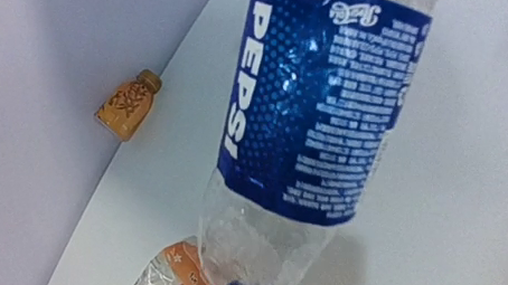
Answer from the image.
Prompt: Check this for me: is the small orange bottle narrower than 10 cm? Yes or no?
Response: Yes.

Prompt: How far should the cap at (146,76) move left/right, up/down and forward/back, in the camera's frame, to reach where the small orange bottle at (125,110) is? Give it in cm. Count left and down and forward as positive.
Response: (2.4, 5.8, -3.0)

